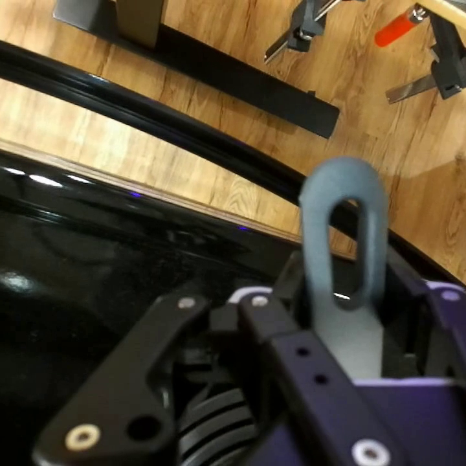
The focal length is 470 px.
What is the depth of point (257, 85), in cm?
114.3
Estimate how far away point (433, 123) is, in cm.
133.8
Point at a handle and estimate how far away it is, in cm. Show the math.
Pixel: (347, 343)
Endpoints: (304, 268), (386, 268)
Size in pixels = 386 − 304 = 82 px
Physical size ≈ 2.7 cm
Distance from the camera = focal length × physical size ÷ size in pixels = 470 × 2.7 ÷ 82 = 15.5 cm
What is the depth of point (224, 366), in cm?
11.9
